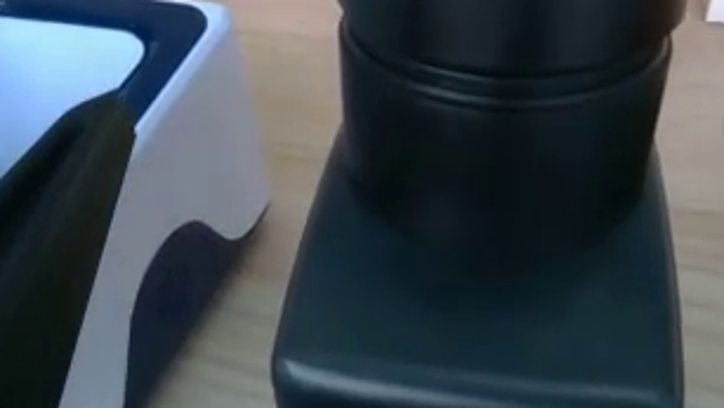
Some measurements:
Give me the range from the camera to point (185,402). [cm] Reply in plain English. From the viewpoint of this photo, point (185,402) is 18.0cm away.
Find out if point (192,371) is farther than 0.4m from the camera No.
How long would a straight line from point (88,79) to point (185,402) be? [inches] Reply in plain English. Between point (88,79) and point (185,402), the distance is 3.0in.
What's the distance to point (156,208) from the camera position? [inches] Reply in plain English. Point (156,208) appears at a camera distance of 6.4in.
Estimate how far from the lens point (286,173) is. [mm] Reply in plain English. Relative to the camera, point (286,173) sits at a depth of 243mm.
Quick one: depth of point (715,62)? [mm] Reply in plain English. The distance between the lens and point (715,62) is 279mm.
